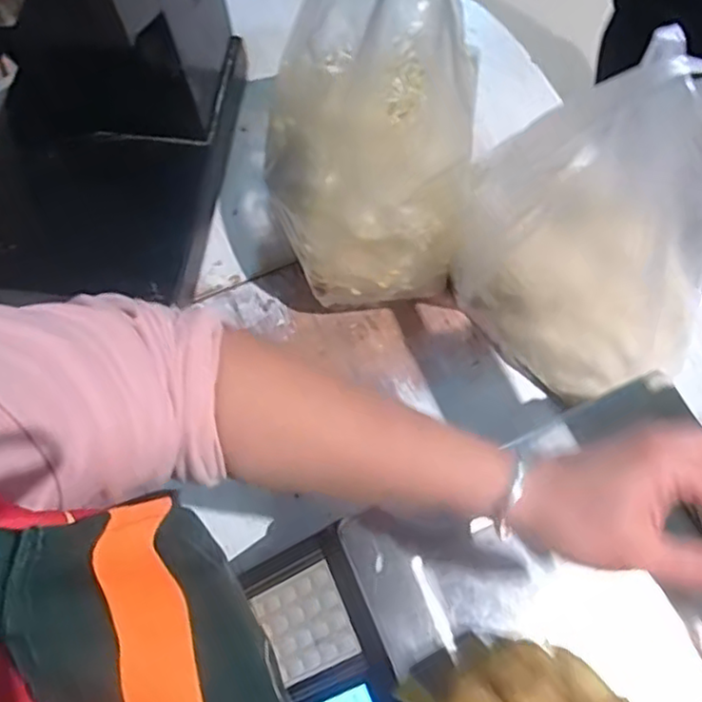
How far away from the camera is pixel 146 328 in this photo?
34.1 cm

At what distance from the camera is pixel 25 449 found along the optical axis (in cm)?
26.7

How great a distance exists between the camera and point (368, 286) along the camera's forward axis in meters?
0.641

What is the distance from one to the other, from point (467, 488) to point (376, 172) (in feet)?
1.058

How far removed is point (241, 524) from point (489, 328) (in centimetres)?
32.0

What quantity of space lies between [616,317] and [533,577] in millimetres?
274

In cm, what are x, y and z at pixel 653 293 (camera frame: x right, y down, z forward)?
(27.9, -5.3, 59.2)

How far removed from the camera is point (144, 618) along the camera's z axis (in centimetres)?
26.4

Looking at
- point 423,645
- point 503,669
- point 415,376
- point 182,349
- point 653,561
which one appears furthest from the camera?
point 415,376

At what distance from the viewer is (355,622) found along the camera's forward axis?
507 mm

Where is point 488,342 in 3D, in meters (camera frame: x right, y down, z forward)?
(0.147, -0.009, 0.694)

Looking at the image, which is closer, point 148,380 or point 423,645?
point 148,380

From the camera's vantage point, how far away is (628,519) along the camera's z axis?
12.50 inches

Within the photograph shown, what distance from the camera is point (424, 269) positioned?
63.1 centimetres

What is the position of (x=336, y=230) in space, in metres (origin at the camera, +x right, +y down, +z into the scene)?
(-0.013, -0.111, 0.598)

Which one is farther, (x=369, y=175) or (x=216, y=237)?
(x=216, y=237)

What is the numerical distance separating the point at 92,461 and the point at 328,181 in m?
0.361

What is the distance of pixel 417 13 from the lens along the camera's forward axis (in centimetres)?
54.8

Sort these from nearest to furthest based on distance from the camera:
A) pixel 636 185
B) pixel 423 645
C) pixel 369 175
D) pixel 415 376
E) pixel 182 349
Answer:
pixel 182 349, pixel 423 645, pixel 636 185, pixel 369 175, pixel 415 376

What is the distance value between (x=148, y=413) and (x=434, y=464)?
0.488 ft

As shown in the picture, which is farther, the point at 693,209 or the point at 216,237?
the point at 216,237

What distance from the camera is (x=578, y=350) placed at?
2.136 ft

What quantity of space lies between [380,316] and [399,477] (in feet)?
1.220
